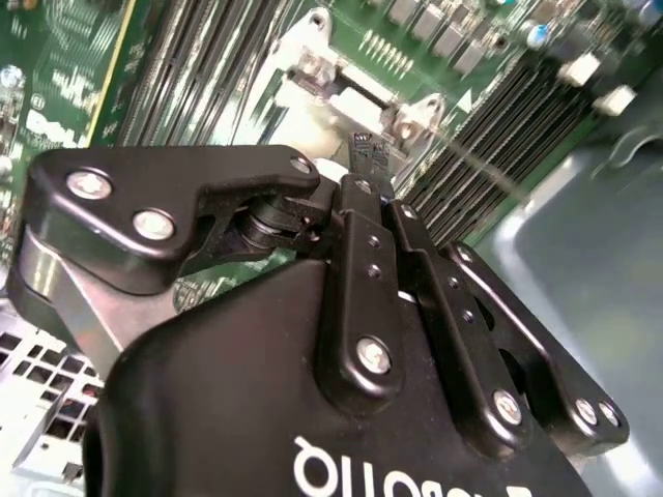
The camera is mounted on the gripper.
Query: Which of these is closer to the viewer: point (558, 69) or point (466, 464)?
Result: point (466, 464)
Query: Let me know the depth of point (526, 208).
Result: 7.5 in
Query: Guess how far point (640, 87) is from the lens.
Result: 6.4 in
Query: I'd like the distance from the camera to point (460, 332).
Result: 3.3 in
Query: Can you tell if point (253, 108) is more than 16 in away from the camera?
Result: no
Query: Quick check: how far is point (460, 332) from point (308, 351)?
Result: 1.3 in
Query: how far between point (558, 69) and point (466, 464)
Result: 5.6 in
